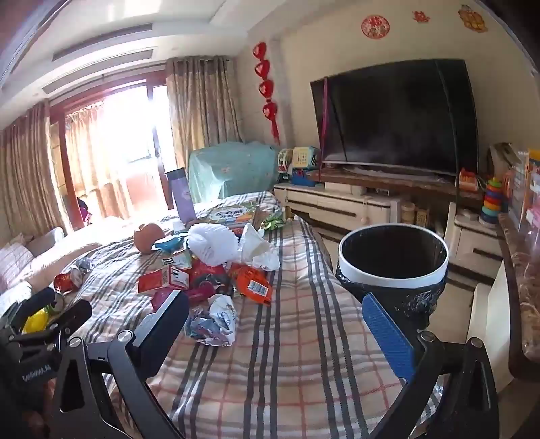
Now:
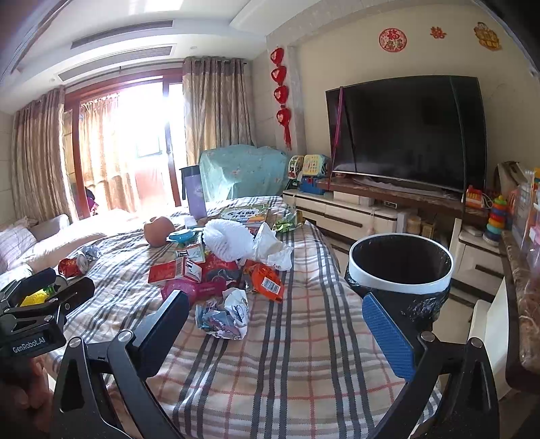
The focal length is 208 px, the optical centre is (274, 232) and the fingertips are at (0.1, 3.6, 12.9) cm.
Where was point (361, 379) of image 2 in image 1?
[353, 382]
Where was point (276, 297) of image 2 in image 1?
[264, 299]
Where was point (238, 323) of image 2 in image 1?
[224, 330]
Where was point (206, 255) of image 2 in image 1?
[192, 261]
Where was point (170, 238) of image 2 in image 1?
[155, 246]
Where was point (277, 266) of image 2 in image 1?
[264, 267]
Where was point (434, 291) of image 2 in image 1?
[429, 283]
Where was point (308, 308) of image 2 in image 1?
[297, 310]
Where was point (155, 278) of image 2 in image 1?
[144, 288]
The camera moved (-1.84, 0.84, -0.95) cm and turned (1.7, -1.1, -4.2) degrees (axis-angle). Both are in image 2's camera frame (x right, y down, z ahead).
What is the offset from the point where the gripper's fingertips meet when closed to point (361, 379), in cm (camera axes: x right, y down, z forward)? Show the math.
Match in image 1: (353, 382)
Lens distortion: too large to triangulate
Depth by eye ≈ 15.1 cm
Right of the camera ≈ 8.5 cm
Down from the camera ≈ 14.3 cm
From the fingertips = (right, down, depth) − fingertips = (8.5, 14.3, 15.1) − (0.1, 3.6, 12.9) = (8.4, 10.7, 2.2) cm
Between the fingers? no
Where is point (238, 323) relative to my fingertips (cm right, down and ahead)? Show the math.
Match in image 1: (224, 330)
Lens distortion: too large to triangulate
Depth by eye ≈ 21.1 cm
Right of the camera ≈ -3.9 cm
Down from the camera ≈ 10.0 cm
From the fingertips = (right, down, depth) − fingertips = (-3.9, 10.0, 21.1) − (0.1, 3.6, 12.9) = (-4.0, 6.4, 8.2) cm
Between the fingers? no
